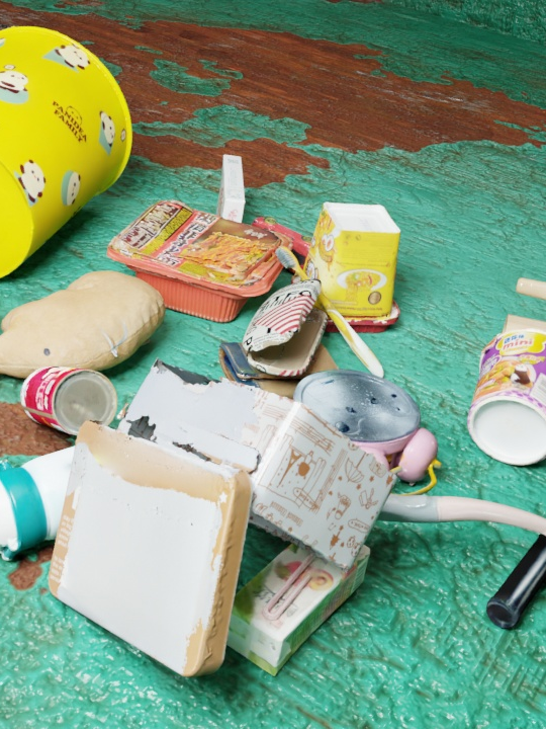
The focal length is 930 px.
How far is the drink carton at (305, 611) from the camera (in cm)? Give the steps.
Edge pixels: (366, 545), (254, 663)
True span ≈ 12.0 cm
Apparent span = √((366 - 254)² + (663 - 545)²) = 163 px
Depth = focal length × true span / apparent span = 930 × 12.0 / 163 = 68.5 cm
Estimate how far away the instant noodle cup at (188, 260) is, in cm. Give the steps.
Edge pixels: (111, 239), (270, 288)
True span ≈ 19.1 cm
Apparent span = √((270 - 111)² + (288 - 239)²) = 166 px
Depth = focal length × true span / apparent span = 930 × 19.1 / 166 = 107.0 cm
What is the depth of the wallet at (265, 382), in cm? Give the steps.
Edge pixels: (224, 376), (338, 368)
True span ≈ 11.7 cm
Apparent span = √((338 - 224)² + (376 - 368)²) = 114 px
Depth = focal length × true span / apparent span = 930 × 11.7 / 114 = 95.4 cm
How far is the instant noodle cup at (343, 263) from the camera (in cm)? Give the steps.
Edge pixels: (355, 203), (355, 326)
True span ≈ 14.1 cm
Apparent span = 326 - 203 = 123 px
Depth = focal length × true span / apparent span = 930 × 14.1 / 123 = 106.6 cm
